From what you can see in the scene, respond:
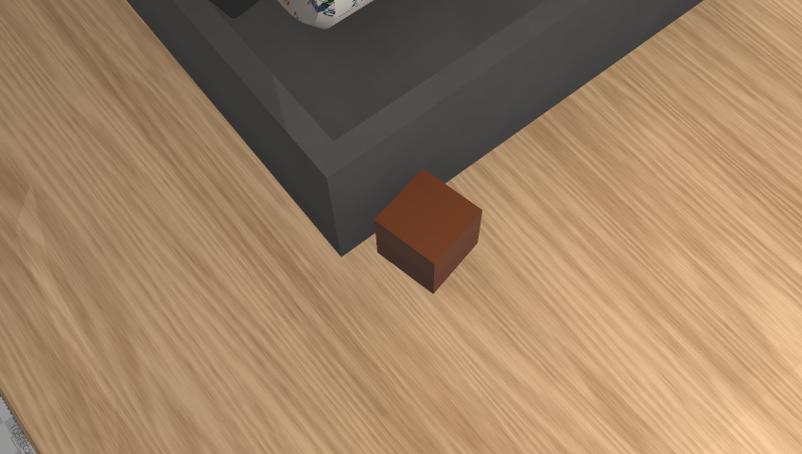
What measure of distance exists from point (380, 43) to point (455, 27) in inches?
1.61

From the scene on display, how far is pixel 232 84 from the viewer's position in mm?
386

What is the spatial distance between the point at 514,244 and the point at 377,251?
0.210 ft

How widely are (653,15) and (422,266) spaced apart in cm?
18.2

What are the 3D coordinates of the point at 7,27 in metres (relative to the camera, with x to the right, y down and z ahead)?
(-0.213, -0.108, 0.475)

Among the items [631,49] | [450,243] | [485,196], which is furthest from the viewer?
[631,49]

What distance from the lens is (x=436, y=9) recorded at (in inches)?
18.60

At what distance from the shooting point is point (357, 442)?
373 mm

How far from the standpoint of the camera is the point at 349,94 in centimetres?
44.9

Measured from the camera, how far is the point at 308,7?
434 millimetres

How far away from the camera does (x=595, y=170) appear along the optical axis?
430 millimetres

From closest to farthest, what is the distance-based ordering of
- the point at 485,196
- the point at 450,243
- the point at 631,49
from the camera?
the point at 450,243
the point at 485,196
the point at 631,49

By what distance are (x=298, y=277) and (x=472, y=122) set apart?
0.107 metres

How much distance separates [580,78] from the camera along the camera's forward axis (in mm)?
443

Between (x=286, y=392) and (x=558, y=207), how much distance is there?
154 mm

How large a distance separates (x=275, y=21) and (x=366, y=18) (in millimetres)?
49

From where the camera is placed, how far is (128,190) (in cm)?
42.9

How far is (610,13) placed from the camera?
1.337 feet

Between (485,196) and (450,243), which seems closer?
(450,243)

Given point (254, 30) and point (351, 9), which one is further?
point (254, 30)

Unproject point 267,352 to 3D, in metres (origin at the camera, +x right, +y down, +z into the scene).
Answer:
(-0.060, 0.056, 0.392)

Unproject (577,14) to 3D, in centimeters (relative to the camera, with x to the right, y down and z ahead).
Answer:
(7.7, -9.3, 38.5)
